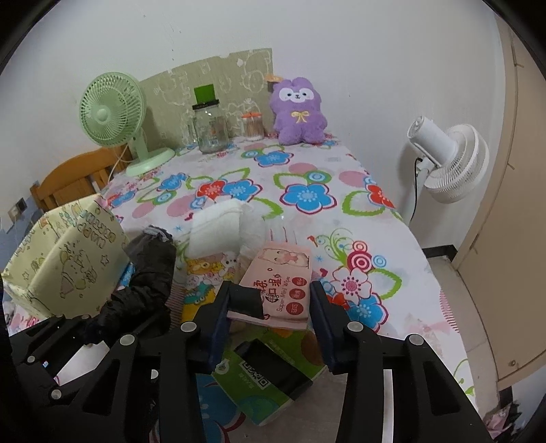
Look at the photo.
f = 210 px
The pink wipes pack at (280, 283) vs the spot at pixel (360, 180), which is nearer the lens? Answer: The pink wipes pack at (280, 283)
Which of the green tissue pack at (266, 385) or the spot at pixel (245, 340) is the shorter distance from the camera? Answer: The green tissue pack at (266, 385)
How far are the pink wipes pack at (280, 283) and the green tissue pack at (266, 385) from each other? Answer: 2.6 inches
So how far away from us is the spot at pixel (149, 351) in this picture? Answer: 2.4 inches
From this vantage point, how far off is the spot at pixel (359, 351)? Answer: 2.4 inches
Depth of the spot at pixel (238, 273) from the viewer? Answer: 6.5 inches
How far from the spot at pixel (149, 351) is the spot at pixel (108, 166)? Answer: 34.2 inches
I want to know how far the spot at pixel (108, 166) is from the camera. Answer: 24.1 inches
